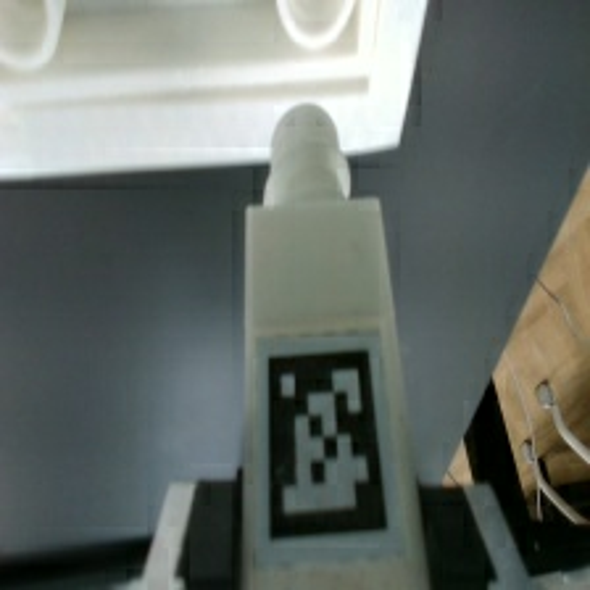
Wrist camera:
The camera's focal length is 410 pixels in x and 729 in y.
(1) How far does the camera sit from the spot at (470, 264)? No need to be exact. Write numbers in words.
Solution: three hundred two millimetres
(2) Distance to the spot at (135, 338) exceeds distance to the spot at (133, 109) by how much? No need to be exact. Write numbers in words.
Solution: one hundred fifteen millimetres
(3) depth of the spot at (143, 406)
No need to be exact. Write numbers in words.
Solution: three hundred thirty-three millimetres
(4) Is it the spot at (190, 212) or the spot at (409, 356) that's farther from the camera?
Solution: the spot at (409, 356)
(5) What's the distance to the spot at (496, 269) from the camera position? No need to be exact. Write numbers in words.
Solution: three hundred ten millimetres
